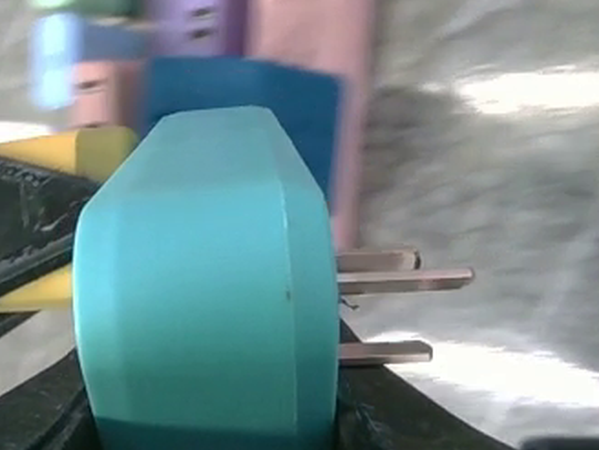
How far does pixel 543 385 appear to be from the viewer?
0.935ft

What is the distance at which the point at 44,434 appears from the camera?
78 mm

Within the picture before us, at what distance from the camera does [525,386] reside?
289mm

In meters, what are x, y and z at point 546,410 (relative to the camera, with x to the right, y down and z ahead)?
(0.096, 0.072, 0.285)

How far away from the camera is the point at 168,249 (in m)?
0.083

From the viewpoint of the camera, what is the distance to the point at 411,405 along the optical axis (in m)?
0.092

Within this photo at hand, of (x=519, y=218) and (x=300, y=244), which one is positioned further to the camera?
(x=519, y=218)

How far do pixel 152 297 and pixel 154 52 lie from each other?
0.936 ft

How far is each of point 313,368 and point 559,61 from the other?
22.5 centimetres

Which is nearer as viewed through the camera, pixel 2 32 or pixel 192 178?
pixel 192 178

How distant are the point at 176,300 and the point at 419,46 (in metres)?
0.245

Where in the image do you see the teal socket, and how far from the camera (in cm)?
(198,267), 8.2 cm

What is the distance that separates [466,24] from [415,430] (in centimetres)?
23.9

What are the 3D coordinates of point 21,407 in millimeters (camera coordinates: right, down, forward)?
(-35, 23, 88)

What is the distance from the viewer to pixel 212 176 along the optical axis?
9.3 centimetres

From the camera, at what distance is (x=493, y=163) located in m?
0.290

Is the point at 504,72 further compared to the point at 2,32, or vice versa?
the point at 2,32

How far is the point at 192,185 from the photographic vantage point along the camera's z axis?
89mm
